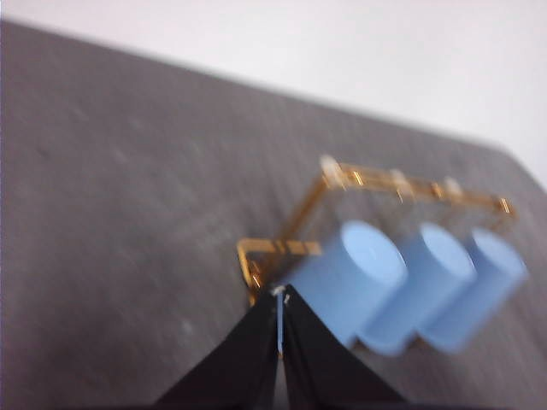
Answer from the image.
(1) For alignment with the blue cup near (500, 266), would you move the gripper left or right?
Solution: right
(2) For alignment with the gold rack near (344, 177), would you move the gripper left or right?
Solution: right
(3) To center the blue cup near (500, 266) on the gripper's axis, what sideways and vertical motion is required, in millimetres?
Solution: right by 200, down by 106
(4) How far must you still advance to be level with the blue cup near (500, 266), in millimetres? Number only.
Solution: 209
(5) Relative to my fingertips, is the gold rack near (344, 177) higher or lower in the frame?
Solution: higher
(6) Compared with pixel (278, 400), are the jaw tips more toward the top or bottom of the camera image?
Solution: top
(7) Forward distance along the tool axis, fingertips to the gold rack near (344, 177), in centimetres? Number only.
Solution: 19
